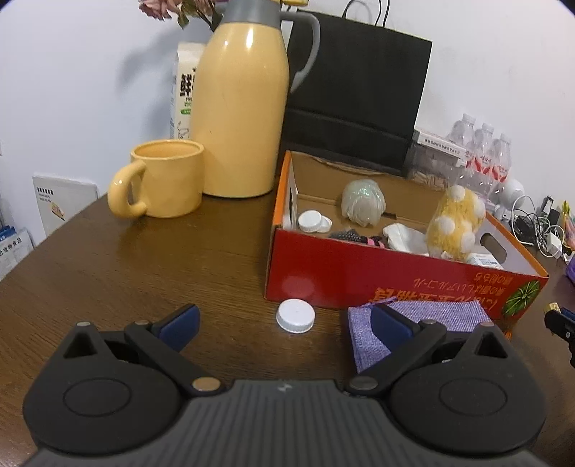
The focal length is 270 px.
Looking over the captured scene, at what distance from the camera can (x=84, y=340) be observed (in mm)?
72

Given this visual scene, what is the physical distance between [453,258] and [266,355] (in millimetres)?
207

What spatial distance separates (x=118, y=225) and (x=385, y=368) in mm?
311

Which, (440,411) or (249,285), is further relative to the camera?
(249,285)

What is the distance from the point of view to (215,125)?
1.032ft

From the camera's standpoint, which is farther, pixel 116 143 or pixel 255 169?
pixel 116 143

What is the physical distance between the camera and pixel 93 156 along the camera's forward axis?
2.080ft

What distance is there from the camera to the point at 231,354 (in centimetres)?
16.9

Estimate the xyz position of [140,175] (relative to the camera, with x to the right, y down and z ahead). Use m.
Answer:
(-0.162, -0.072, 0.263)

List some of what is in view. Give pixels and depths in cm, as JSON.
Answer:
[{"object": "red cardboard box", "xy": [341, 273], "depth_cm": 19.4}, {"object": "yellow mug", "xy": [162, 183], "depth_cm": 27.5}, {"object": "white bottle cap", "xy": [295, 315], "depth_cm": 19.7}, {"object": "purple woven pouch", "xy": [447, 315], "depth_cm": 18.8}, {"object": "yellow plush toy", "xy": [456, 225], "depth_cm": 24.3}]

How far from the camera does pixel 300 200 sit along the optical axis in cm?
39.7

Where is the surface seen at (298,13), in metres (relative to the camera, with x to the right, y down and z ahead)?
(0.017, -0.313, 0.272)

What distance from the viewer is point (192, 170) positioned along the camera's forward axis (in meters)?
0.293

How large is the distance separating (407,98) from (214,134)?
0.331 metres

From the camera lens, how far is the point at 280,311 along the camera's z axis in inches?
7.76

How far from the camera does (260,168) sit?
36.4 cm

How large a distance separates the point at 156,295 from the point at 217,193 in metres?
0.193

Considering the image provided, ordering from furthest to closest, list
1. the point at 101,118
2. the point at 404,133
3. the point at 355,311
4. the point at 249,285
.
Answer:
the point at 101,118, the point at 404,133, the point at 249,285, the point at 355,311
